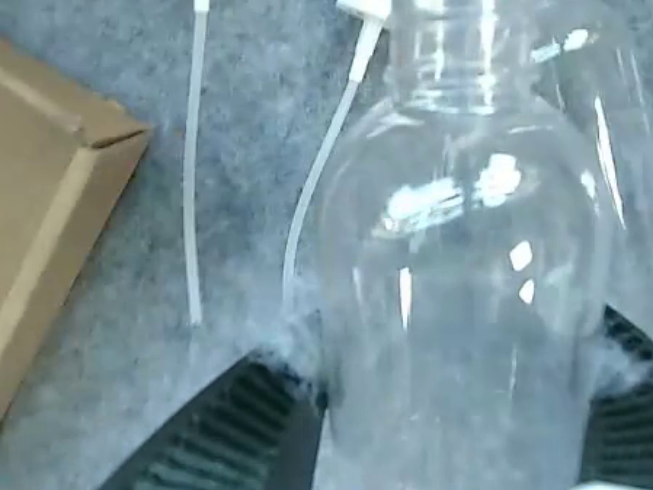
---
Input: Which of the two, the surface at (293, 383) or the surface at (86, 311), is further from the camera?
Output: the surface at (86, 311)
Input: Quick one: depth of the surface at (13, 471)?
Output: approximately 253 millimeters
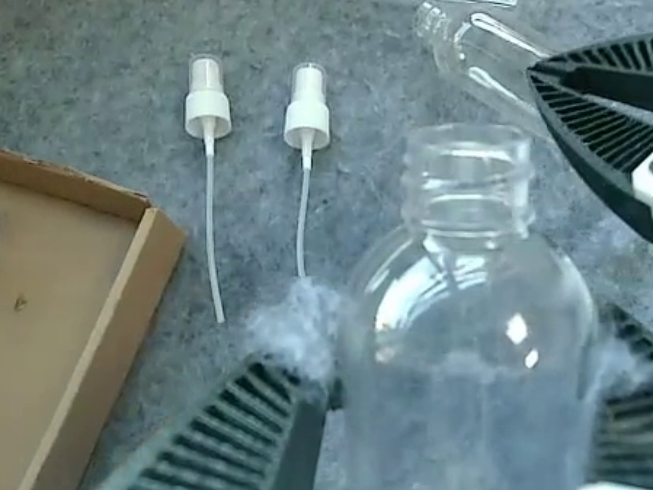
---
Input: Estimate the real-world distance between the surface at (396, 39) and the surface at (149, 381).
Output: approximately 214 millimeters
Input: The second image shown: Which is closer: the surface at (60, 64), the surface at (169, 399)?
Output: the surface at (169, 399)
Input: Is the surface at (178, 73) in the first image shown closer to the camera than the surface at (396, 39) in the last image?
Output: yes
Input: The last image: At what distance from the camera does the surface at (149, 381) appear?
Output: approximately 315 millimeters
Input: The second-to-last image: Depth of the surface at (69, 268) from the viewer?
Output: approximately 206 millimeters
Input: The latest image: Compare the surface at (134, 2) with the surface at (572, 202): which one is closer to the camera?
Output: the surface at (572, 202)
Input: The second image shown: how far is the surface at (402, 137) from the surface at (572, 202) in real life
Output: approximately 90 millimeters
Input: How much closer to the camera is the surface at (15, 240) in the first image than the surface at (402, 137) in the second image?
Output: 108 millimeters
